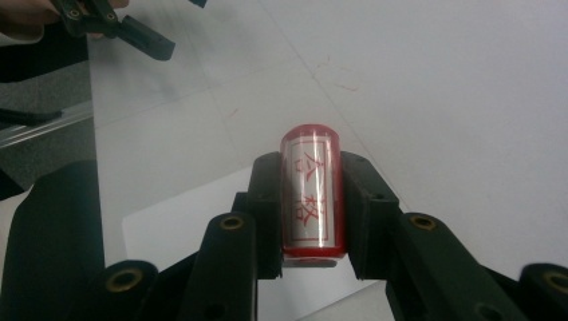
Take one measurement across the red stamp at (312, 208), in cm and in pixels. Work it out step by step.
True span: about 4.3 cm
Edges: (309, 124), (315, 257)
Span in the image = sqrt((315 - 309)^2 + (257 - 124)^2) = 133 px
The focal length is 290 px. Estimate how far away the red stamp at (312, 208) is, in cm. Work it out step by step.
Distance from the camera = focal length * true span / span in the image = 290 * 4.3 / 133 = 9.4 cm
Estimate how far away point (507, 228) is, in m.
0.182
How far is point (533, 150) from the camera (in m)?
0.210
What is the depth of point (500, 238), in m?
0.179
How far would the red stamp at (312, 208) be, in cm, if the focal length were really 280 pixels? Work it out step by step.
Distance from the camera = focal length * true span / span in the image = 280 * 4.3 / 133 = 9.1 cm
